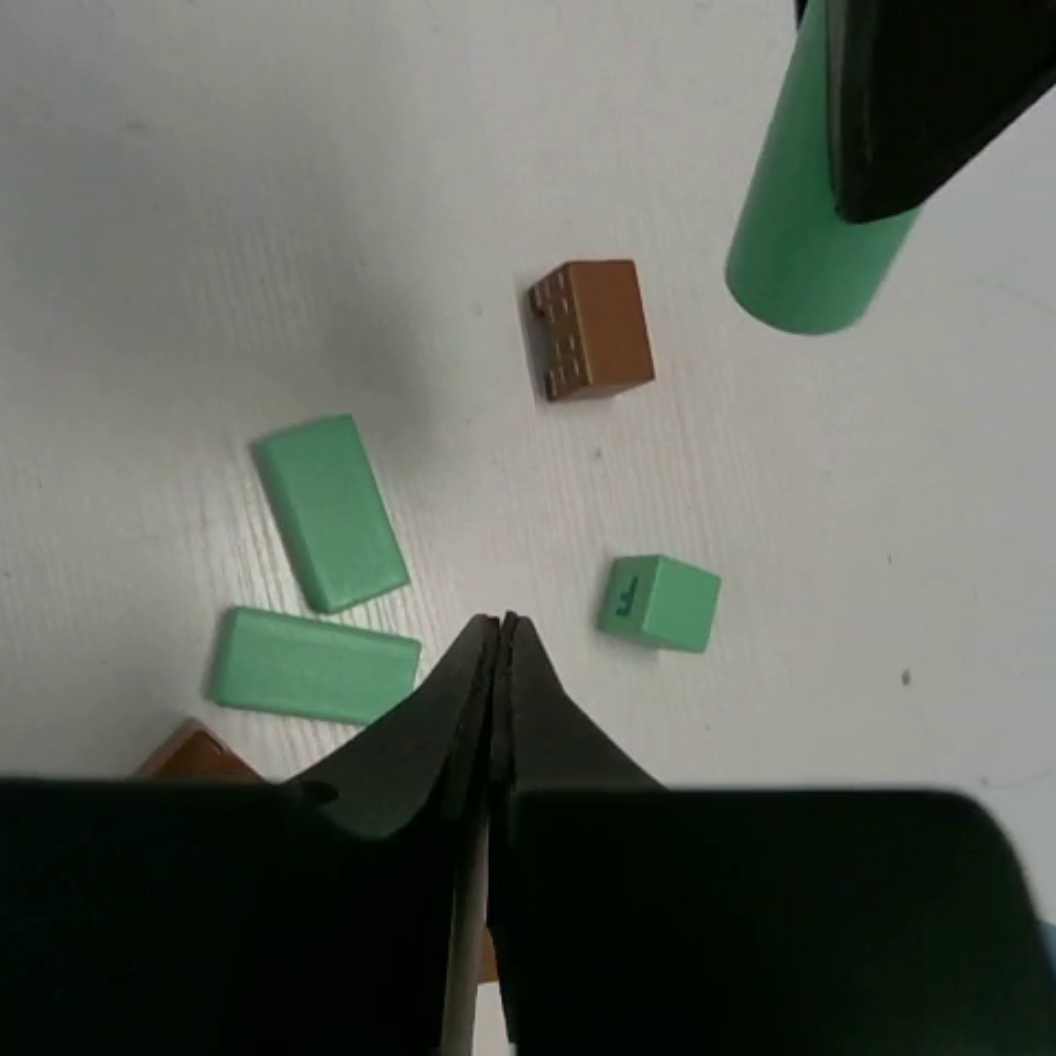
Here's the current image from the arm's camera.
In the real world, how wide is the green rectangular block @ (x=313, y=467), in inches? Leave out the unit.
1.3

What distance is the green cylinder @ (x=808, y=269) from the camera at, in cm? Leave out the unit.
15.1

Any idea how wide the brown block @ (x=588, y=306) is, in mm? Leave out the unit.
35

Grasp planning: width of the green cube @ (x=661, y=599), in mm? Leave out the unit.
39

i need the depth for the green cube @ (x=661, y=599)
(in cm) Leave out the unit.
30.5

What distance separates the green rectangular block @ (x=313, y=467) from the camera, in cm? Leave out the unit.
27.0

